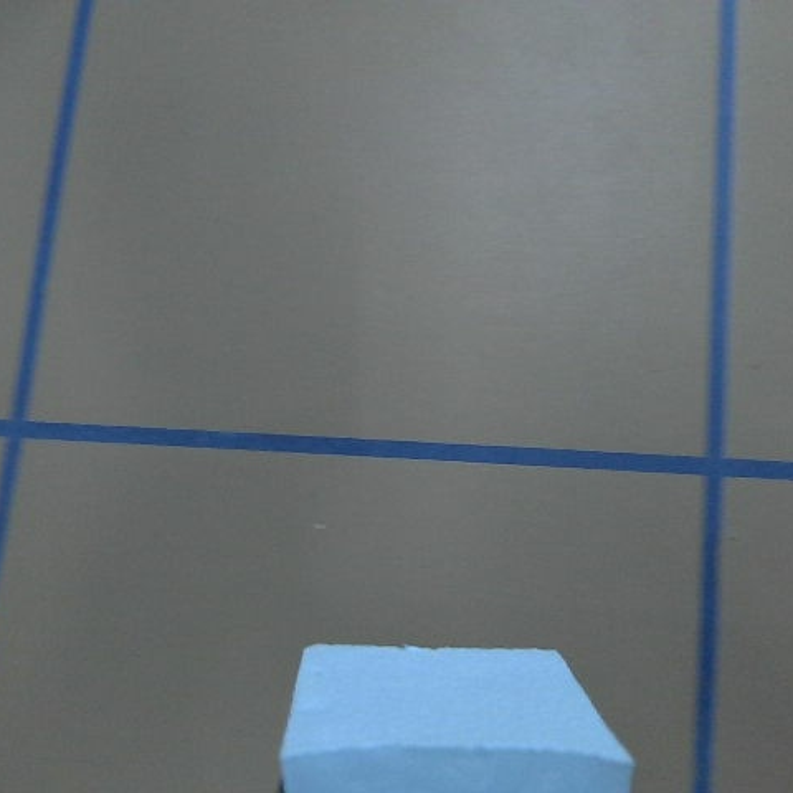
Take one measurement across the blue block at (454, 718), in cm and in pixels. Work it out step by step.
Actual size ~ 5.7 cm
Endpoints: (289, 718), (600, 718)
Apparent size = 600 - 289 = 311 px
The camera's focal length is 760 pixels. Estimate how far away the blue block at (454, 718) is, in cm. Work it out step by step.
Depth = focal length * actual size / apparent size = 760 * 5.7 / 311 = 13.9 cm
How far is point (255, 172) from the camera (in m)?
0.46
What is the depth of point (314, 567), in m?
0.42
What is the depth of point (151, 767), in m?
0.40
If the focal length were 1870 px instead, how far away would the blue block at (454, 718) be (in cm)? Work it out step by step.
Depth = focal length * actual size / apparent size = 1870 * 5.7 / 311 = 34.3 cm
